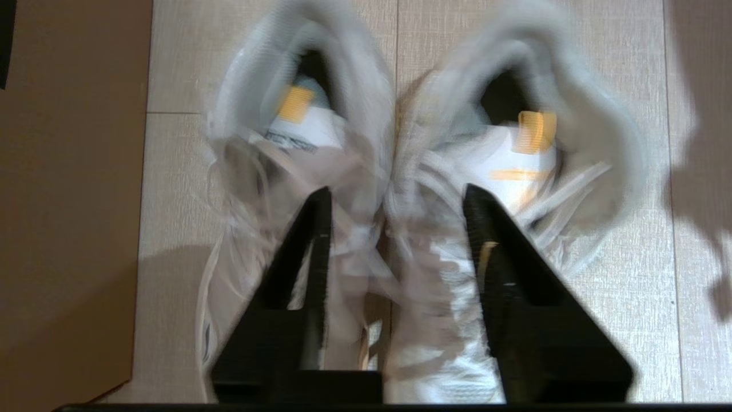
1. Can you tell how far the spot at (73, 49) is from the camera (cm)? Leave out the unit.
22.9
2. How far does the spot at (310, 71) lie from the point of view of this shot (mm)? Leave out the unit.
177
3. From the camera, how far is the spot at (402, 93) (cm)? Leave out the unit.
28.8
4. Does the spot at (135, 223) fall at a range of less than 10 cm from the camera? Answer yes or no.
No
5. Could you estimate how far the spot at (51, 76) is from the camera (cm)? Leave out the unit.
21.5
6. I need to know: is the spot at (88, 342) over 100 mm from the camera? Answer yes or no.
Yes
